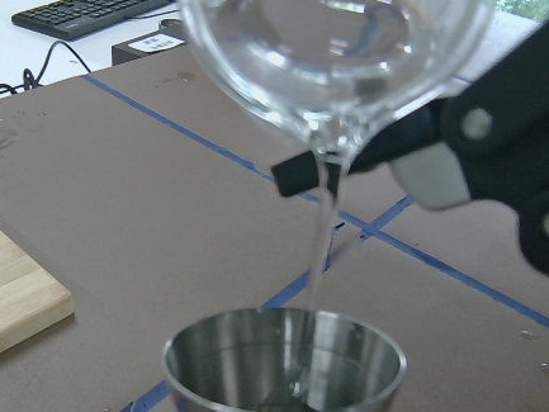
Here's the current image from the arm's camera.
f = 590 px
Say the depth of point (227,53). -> 11.3 cm
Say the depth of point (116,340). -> 36.4 cm
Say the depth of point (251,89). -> 11.6 cm
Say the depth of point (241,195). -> 52.3 cm
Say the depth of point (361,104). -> 11.7 cm
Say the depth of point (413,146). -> 10.9 cm
